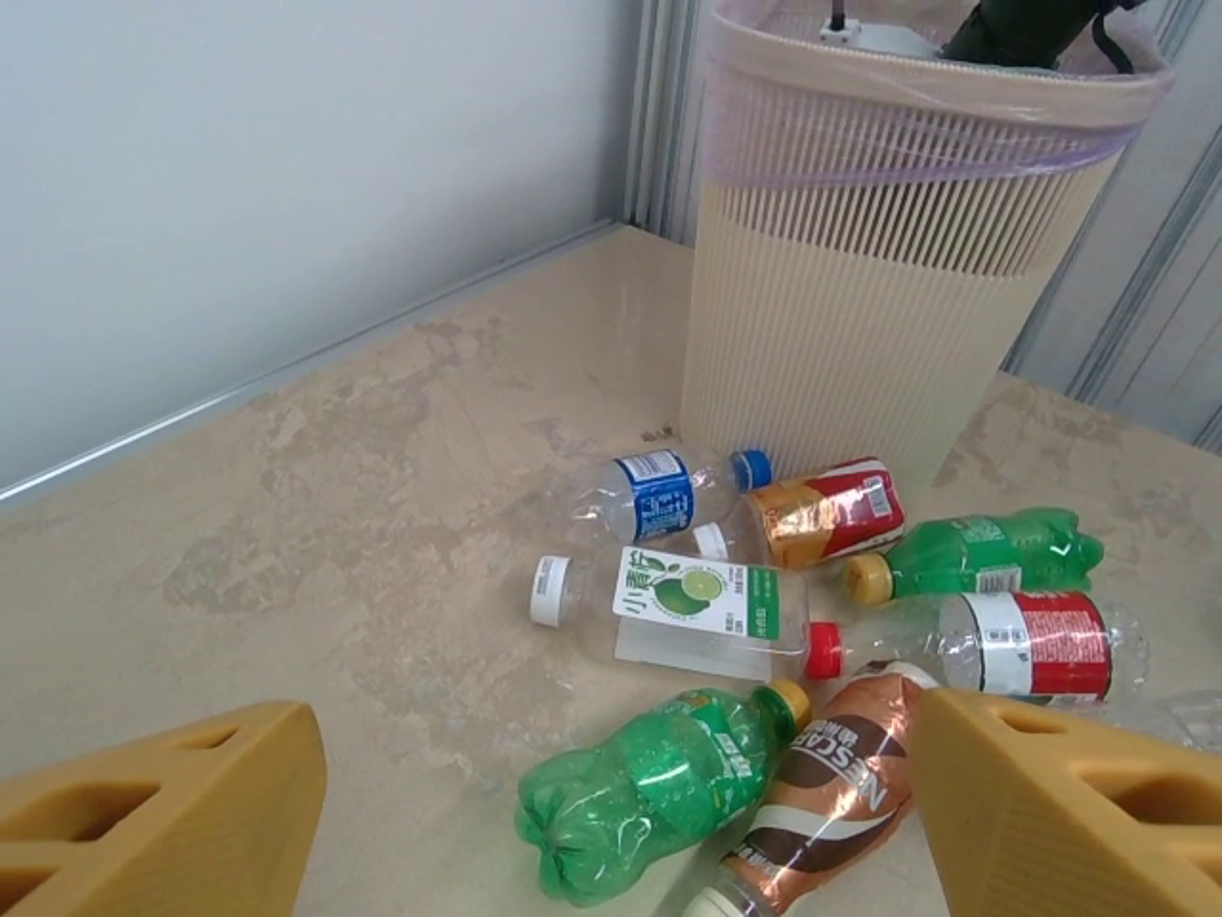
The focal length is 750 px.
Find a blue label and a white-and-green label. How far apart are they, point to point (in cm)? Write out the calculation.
Blue label: pixel (663, 501), depth ≈ 47.6 cm
White-and-green label: pixel (715, 597), depth ≈ 42.5 cm
Offset across the image ≈ 5.7 cm
Depth offset = 47.6 - 42.5 = 5.1 cm
Distance = √(offset across the image² + depth offset²) = √(5.7² + 5.1²) = 7.6 cm
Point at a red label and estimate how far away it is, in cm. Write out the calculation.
Position in the image: (1072, 650)
Edge pixels: (1060, 592), (1066, 693)
Span in the image = √((1066 - 1060)² + (693 - 592)²) = 101 px
True span ≈ 5.3 cm
Depth = focal length · true span / span in the image = 750 · 5.3 / 101 = 39.4 cm
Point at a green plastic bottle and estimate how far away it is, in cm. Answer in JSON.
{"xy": [613, 807], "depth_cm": 31.3}
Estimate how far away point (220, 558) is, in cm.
47.2
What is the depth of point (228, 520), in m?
0.50
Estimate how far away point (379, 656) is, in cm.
42.7
